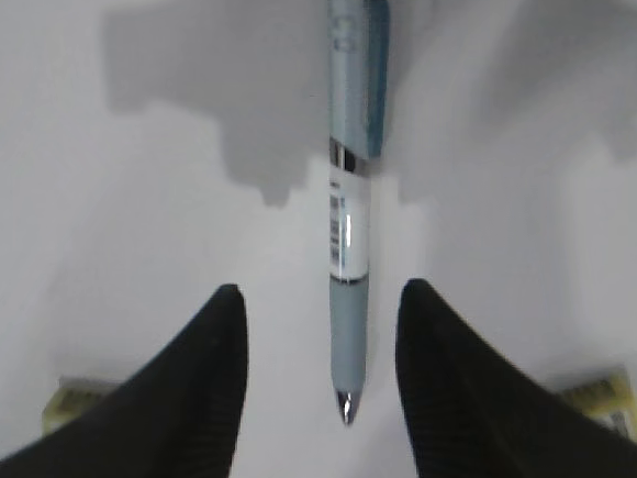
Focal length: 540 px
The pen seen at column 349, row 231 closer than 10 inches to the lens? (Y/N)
Y
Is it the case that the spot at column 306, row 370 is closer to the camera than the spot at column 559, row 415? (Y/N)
N
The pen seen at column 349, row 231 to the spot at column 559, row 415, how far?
3.3 inches
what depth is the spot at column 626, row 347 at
6.9 inches
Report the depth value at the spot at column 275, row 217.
6.3 inches
